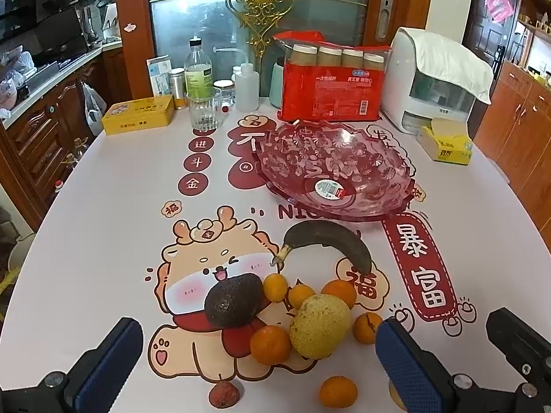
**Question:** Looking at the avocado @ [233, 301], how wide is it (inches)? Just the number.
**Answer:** 2.7

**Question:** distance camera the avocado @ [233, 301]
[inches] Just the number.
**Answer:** 11.8

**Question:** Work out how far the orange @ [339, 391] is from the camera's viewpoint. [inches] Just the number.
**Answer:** 9.8

